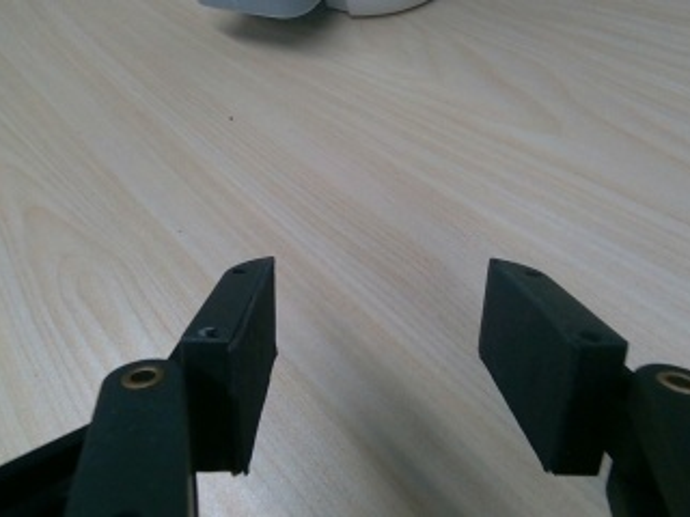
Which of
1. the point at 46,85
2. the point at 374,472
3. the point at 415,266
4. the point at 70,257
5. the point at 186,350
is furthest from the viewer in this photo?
the point at 46,85

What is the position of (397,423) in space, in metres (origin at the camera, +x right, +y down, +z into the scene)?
(0.015, 0.047, 0.133)

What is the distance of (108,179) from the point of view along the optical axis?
0.20 meters

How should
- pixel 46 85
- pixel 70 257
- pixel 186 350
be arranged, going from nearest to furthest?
1. pixel 186 350
2. pixel 70 257
3. pixel 46 85

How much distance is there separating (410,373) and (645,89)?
0.15 m

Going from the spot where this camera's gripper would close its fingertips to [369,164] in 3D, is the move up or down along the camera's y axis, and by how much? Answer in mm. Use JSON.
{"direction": "up", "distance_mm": 43}

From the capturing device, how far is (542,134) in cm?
17.9

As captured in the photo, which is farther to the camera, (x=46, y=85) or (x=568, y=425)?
(x=46, y=85)

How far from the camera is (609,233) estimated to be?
15.4 centimetres

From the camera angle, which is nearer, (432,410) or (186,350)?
(186,350)

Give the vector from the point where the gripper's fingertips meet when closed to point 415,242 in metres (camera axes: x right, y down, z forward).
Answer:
(0.018, -0.012, 0.050)

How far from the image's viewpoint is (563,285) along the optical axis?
147mm

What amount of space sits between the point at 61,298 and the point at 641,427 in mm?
182

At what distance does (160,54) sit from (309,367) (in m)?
0.19

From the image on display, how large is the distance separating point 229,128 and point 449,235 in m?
0.11

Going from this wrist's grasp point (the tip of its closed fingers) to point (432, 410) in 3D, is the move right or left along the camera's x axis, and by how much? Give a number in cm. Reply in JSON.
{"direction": "right", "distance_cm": 1.9}

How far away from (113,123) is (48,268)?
79mm

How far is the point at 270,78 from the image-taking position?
22.0cm

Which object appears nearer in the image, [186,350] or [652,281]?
[186,350]

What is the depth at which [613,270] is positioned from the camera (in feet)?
0.48

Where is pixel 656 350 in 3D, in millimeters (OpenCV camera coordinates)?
(88, 26, 133)

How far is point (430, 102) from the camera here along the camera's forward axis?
0.20 m

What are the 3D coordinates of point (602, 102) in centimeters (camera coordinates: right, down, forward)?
(10.0, -6.1, 18.3)

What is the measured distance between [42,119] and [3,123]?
0.88 inches

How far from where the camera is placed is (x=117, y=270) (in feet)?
0.57

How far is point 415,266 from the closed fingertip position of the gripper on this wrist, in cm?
4.9

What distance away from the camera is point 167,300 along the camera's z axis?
0.17m
